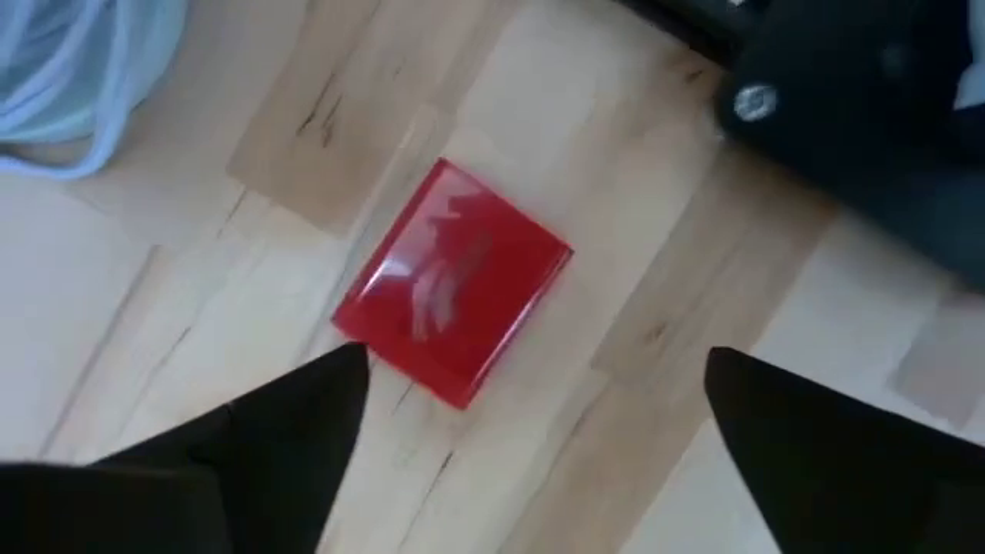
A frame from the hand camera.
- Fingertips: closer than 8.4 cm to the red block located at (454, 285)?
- Yes.
